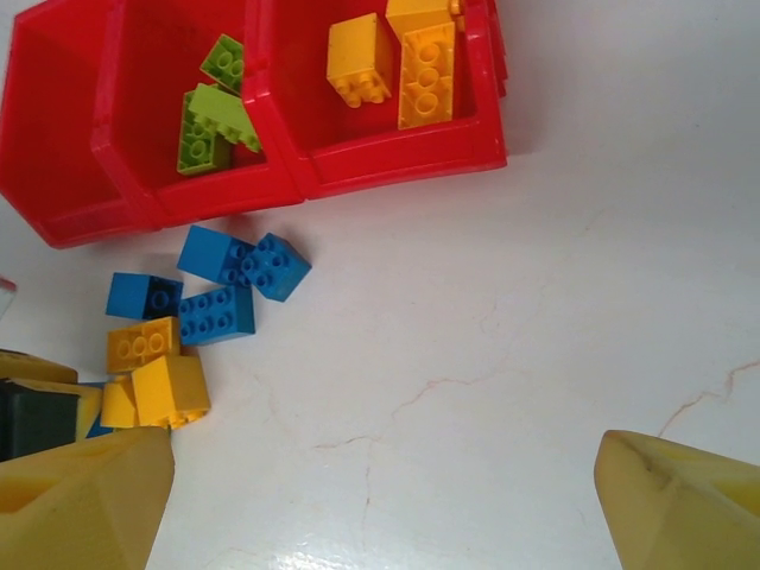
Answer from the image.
Does moving the gripper forward 6 inches result in the fingertips stopping short of the green brick at pixel (204, 151)?
A. Yes
B. No
A

Distance check: which is closer to the gripper's fingertips, the yellow brick at pixel (360, 52) or the green lego at pixel (222, 65)?
A. the green lego
B. the yellow brick
B

With respect to the picture, does the green brick at pixel (204, 151) head down or up to reach the yellow brick at pixel (360, 52)?
A. up
B. down
A

